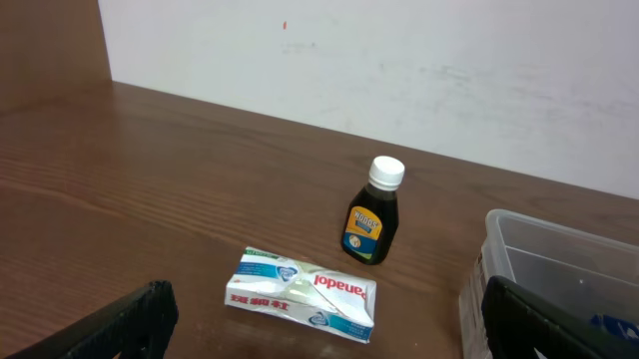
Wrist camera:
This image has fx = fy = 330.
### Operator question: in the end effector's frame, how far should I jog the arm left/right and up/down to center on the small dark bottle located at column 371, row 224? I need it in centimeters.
right by 4.8 centimeters and down by 10.5 centimeters

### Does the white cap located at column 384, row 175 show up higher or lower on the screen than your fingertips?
higher

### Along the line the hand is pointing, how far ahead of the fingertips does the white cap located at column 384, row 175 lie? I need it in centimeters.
approximately 19.2 centimeters

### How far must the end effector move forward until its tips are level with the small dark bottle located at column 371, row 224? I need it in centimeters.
approximately 19.3 centimeters

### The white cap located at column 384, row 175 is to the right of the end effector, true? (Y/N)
Y

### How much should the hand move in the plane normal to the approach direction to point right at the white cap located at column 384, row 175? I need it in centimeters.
right by 5.6 centimeters and down by 5.1 centimeters

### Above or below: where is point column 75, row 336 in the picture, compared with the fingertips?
below

